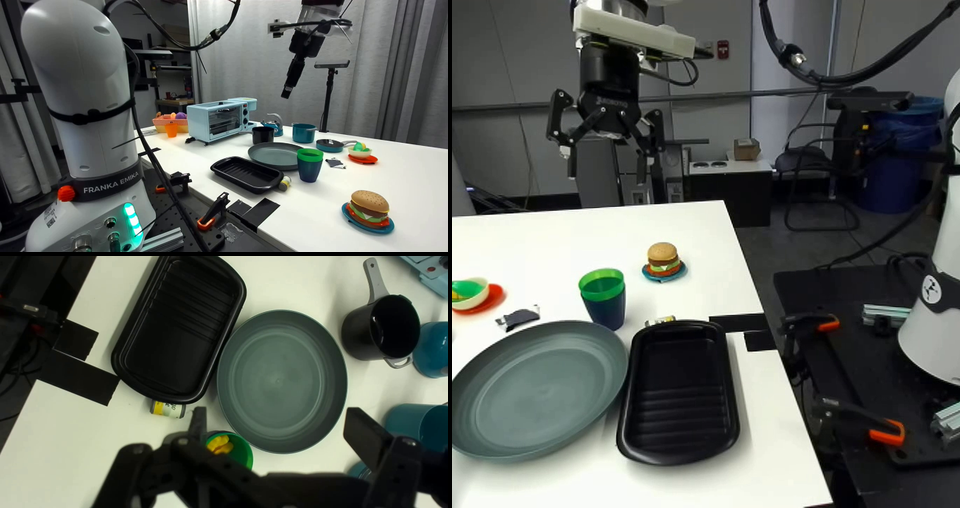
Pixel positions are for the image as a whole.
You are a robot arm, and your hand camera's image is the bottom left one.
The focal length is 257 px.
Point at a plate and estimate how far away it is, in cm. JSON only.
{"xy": [278, 378], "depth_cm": 48.2}
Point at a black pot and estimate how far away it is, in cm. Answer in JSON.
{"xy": [381, 327], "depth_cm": 54.1}
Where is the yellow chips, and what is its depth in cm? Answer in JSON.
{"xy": [219, 444], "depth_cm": 38.9}
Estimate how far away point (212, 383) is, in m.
0.451
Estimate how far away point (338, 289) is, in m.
0.526
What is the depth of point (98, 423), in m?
0.401
